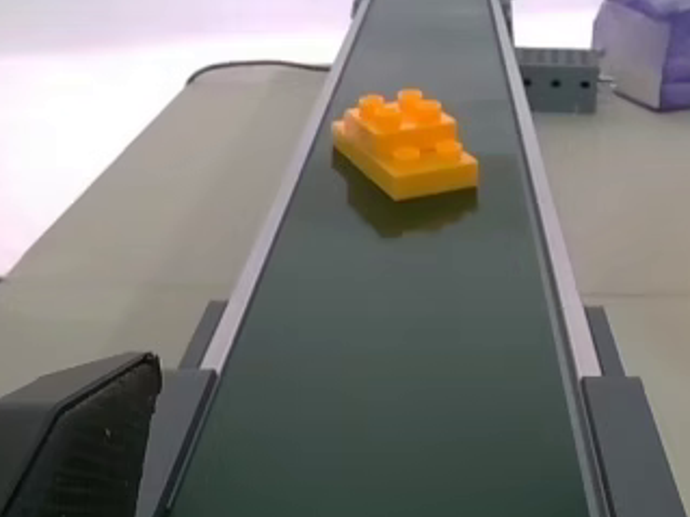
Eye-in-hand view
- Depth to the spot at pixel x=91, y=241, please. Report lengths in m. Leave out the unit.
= 0.452
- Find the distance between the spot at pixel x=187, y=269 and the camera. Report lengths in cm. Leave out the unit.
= 41.5
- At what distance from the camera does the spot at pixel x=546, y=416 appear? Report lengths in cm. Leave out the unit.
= 17.6
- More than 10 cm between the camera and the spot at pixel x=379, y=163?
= yes
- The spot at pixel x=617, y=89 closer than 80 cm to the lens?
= yes
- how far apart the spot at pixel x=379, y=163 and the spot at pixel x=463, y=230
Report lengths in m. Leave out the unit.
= 0.045
